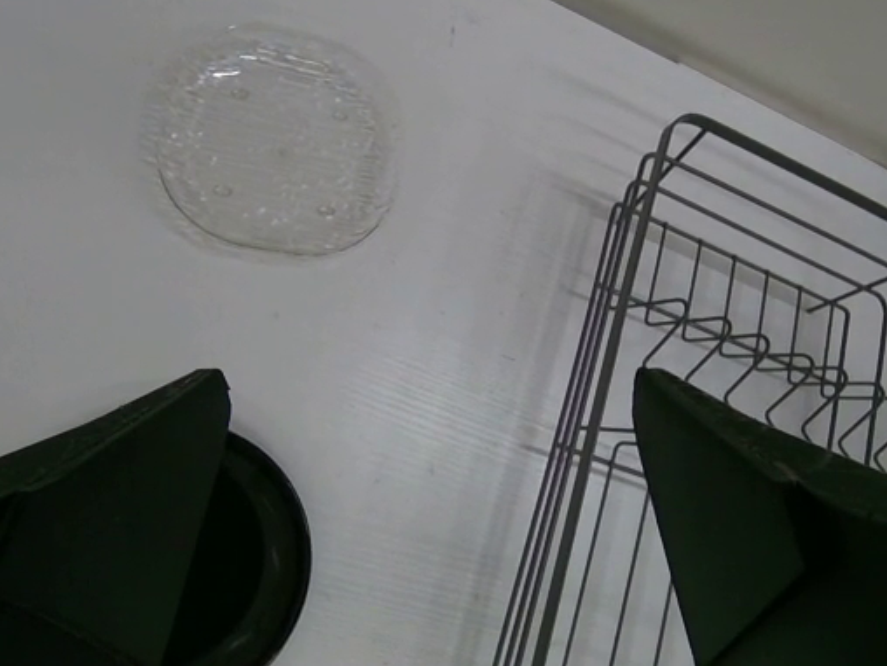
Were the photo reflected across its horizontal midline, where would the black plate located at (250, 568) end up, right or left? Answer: Left.
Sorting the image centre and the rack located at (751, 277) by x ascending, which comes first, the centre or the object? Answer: The centre.
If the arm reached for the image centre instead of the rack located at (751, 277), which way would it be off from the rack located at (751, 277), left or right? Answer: Left.
